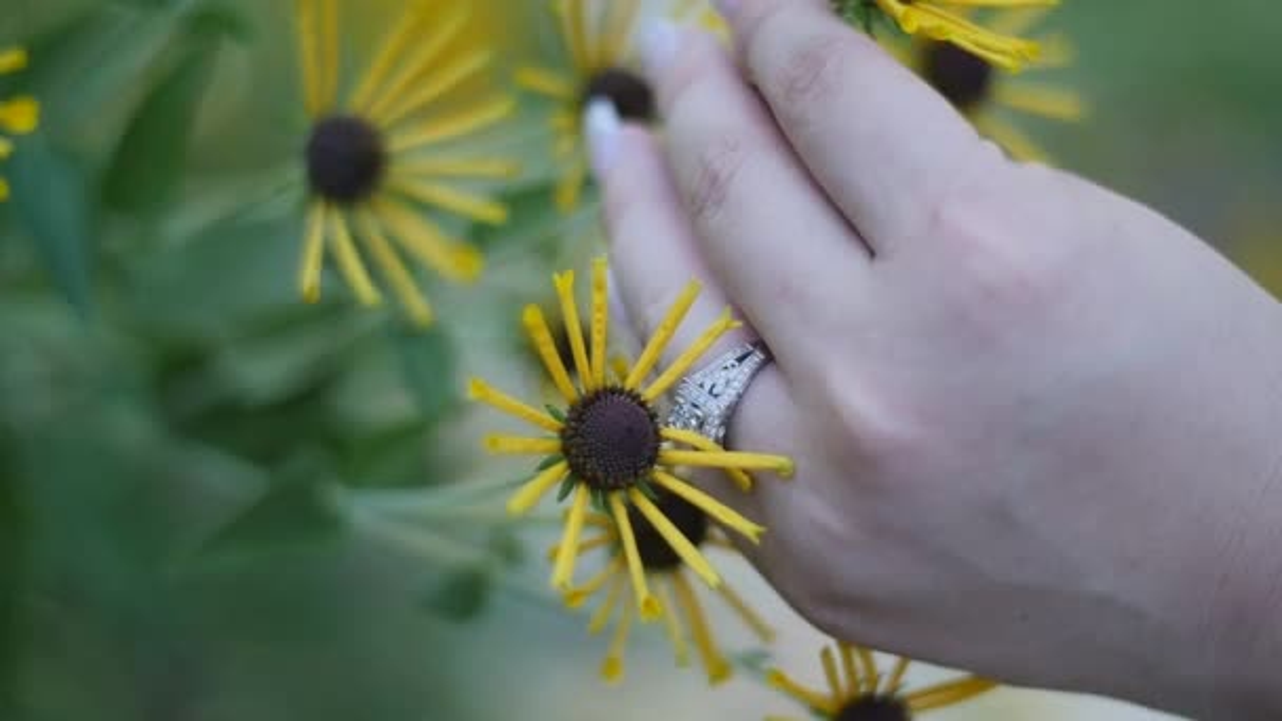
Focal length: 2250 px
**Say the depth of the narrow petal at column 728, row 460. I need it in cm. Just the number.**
34.7

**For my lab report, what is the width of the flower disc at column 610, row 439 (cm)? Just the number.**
1.6

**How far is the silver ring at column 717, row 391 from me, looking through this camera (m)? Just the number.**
0.363

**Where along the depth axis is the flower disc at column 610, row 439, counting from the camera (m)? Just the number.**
0.357

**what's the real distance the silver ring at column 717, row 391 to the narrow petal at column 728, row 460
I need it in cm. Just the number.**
1.9

